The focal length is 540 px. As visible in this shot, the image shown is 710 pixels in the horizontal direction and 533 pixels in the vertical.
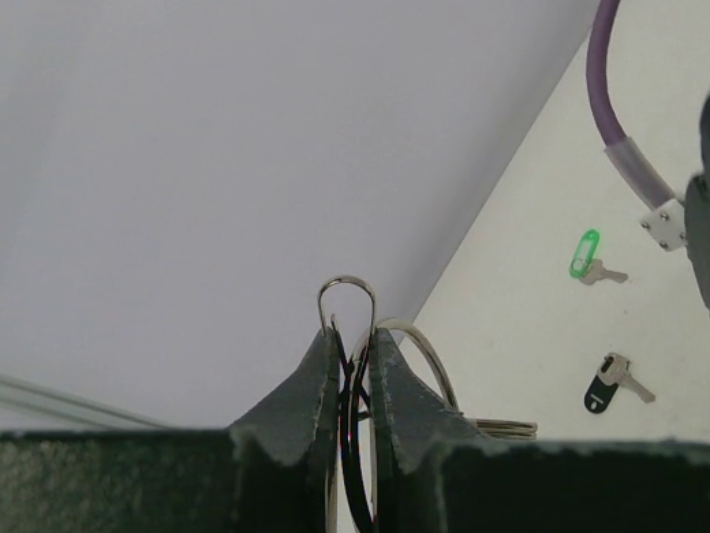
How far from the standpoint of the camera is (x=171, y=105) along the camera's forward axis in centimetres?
62.1

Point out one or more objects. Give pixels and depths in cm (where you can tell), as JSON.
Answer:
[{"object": "green-tagged key", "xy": [586, 250], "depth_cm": 49.6}, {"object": "keyring", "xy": [347, 290]}, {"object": "black-tagged key", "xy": [604, 388], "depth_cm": 41.5}]

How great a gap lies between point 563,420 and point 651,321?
10.9cm

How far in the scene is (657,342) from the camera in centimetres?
39.2

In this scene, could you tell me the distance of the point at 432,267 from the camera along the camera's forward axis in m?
0.752

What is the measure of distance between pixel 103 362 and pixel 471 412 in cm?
74.6

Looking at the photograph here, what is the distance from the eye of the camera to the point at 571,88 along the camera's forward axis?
0.626m

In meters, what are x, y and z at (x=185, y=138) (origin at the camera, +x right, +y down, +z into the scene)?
(-0.202, -0.152, 0.637)

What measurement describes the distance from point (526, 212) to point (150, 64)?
45.7cm

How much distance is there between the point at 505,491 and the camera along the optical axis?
0.126 ft

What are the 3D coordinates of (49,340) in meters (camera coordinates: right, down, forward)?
(-0.403, 0.098, 0.706)

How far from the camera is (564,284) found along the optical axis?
1.661ft

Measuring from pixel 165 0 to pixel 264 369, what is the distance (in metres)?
0.484

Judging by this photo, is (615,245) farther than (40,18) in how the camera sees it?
No

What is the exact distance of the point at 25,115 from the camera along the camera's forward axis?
60.0 cm

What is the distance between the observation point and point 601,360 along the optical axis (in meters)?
0.432

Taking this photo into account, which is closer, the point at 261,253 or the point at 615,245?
the point at 615,245
